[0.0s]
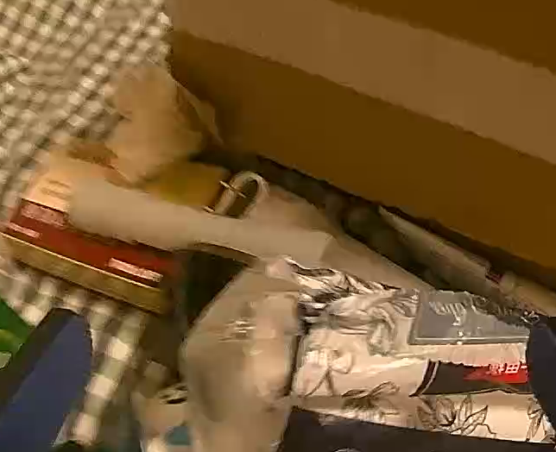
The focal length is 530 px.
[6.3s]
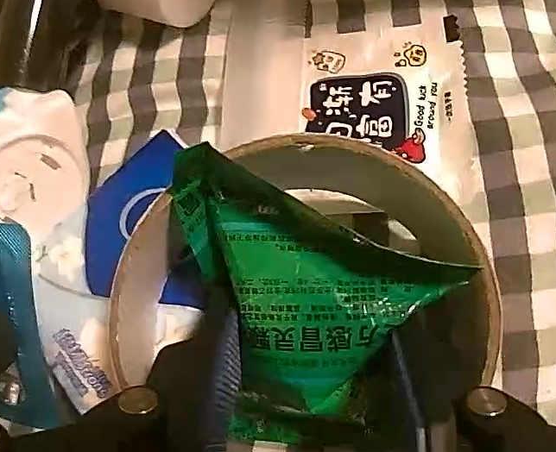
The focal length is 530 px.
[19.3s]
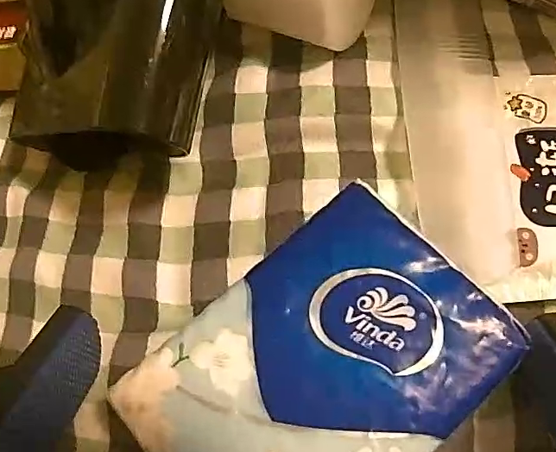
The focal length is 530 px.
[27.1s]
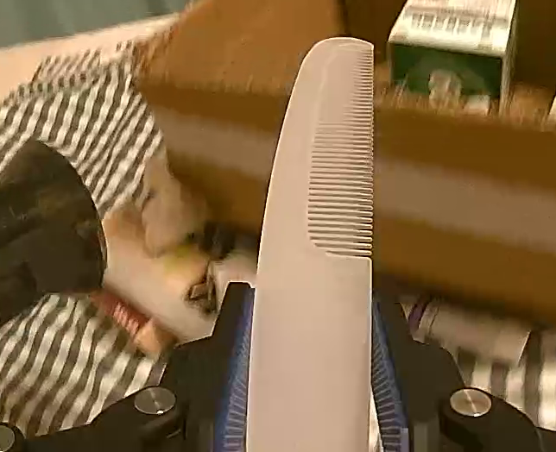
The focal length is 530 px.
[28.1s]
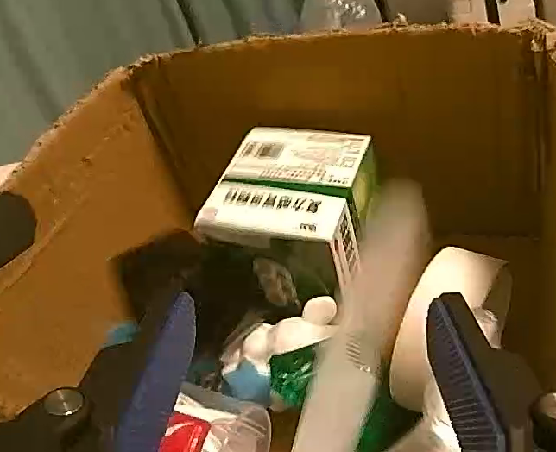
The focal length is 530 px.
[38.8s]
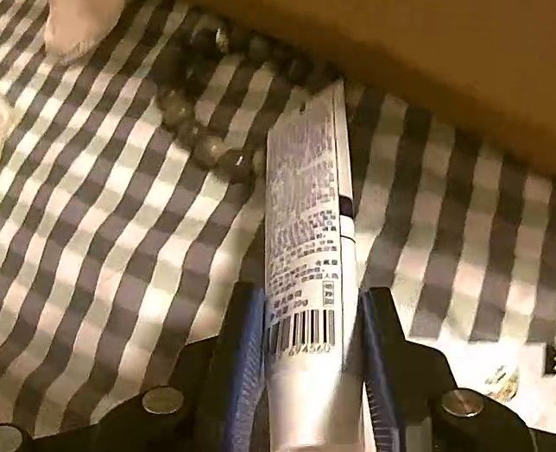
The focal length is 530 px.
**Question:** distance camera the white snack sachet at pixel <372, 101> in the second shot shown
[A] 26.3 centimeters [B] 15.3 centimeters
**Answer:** B

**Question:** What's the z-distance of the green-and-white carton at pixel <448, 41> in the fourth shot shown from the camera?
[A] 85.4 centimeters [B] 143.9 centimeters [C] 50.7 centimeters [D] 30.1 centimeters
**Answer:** D

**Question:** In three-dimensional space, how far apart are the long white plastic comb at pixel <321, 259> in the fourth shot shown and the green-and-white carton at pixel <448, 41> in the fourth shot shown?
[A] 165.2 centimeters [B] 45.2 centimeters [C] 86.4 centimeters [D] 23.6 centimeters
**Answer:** D

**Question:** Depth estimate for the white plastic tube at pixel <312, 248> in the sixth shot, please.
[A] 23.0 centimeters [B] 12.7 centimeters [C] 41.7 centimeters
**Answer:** B

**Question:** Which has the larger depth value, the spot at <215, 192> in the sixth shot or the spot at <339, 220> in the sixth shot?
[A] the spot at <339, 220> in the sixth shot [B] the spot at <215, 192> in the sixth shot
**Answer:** B

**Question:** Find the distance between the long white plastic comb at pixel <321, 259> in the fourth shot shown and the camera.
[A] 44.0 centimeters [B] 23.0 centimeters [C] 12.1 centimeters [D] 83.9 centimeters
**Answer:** C

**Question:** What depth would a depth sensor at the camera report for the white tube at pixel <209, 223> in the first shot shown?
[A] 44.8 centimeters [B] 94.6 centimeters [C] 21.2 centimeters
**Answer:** C

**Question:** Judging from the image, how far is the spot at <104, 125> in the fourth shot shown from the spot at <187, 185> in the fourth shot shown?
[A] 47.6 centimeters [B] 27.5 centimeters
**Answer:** B

